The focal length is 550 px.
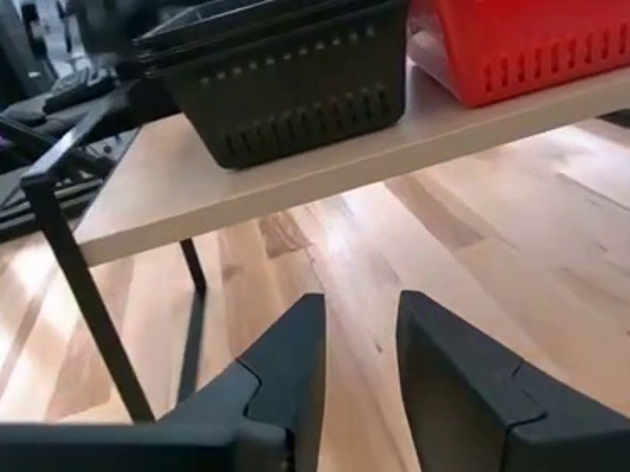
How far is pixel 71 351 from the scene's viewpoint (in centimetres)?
44.2

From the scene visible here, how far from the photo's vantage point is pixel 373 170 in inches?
9.10

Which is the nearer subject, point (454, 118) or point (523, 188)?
point (454, 118)

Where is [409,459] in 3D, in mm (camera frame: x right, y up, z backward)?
(47, -111, -273)

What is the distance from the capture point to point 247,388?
0.07 metres

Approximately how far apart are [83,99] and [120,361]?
43.14 inches

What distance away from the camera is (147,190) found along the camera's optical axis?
26.7 centimetres

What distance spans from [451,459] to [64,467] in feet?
0.20

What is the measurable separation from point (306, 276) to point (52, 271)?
318 millimetres

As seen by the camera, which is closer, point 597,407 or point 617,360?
point 597,407

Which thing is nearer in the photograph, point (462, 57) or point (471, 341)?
point (471, 341)

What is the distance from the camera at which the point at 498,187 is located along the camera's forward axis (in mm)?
488

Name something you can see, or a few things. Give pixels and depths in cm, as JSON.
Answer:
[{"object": "board", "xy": [439, 138], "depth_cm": 22.9}]

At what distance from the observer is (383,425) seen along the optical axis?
0.970ft

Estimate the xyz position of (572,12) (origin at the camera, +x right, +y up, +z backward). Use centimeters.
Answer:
(10.8, 9.4, -22.5)

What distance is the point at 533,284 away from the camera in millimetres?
362

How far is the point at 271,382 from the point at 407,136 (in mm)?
187

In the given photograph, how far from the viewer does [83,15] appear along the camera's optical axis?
48.9 cm
